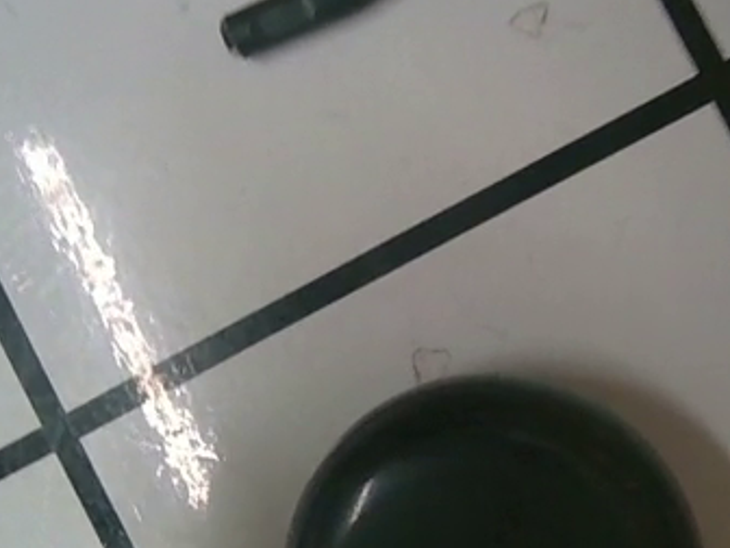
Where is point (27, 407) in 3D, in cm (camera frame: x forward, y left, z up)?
(12.4, 4.7, -1.9)

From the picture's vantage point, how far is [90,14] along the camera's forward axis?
122 millimetres

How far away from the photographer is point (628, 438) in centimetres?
9.7

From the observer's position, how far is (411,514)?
0.319ft

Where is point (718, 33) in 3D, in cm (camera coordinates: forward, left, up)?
(10.6, -4.5, 3.0)

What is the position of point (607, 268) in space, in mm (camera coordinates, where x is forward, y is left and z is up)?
(108, -31, 1)

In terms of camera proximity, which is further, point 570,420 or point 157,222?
point 157,222

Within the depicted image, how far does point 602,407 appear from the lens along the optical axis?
108 millimetres

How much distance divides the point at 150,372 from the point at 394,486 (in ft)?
0.133

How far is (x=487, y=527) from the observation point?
0.313ft

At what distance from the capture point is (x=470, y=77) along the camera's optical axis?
112mm

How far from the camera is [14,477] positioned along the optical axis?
12.4 cm

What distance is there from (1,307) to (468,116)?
70mm

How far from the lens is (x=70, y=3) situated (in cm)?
12.3

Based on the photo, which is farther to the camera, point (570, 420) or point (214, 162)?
point (214, 162)

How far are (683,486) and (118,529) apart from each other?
7.7cm

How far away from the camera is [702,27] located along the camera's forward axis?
106 millimetres

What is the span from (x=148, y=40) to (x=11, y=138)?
2.4 cm
